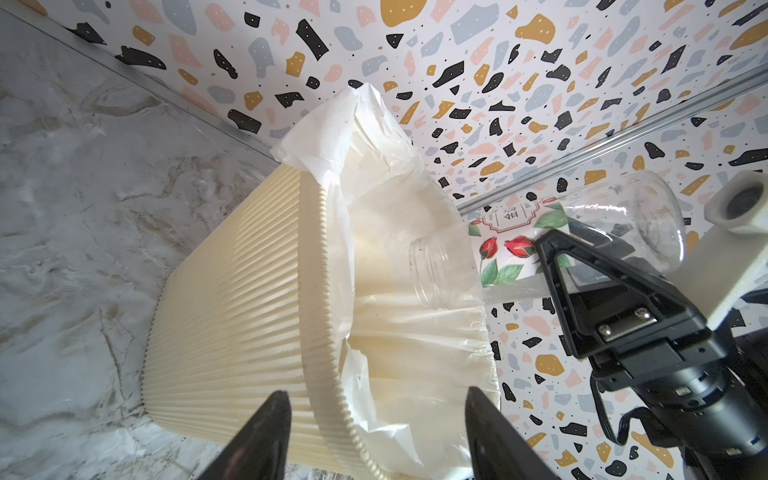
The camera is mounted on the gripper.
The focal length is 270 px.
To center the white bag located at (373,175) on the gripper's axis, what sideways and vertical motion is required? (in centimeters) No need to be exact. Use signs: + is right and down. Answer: [-1, -3]
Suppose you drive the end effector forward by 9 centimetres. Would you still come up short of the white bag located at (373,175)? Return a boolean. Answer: True
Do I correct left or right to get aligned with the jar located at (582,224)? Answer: right
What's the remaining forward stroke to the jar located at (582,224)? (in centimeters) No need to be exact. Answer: 12
